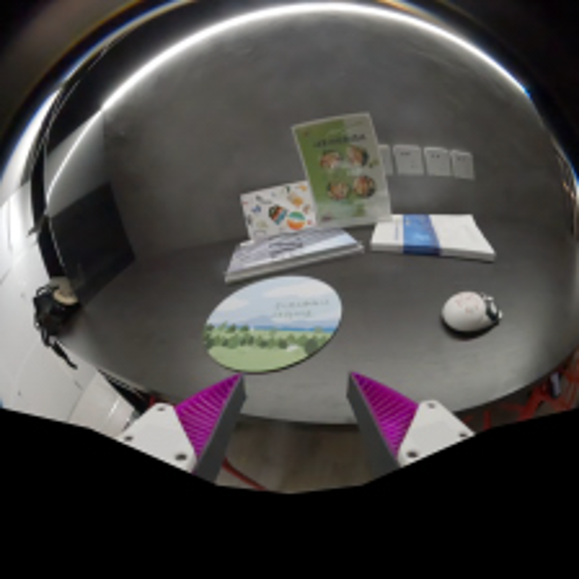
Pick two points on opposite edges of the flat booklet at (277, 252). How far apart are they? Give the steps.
Real size ≈ 31.0 cm
Edge pixels: (227, 264), (351, 236)
Apparent size = sqrt((351 - 227)^2 + (264 - 236)^2) = 127 px
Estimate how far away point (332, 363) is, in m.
0.24
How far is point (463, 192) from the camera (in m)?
0.51
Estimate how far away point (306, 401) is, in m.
0.21
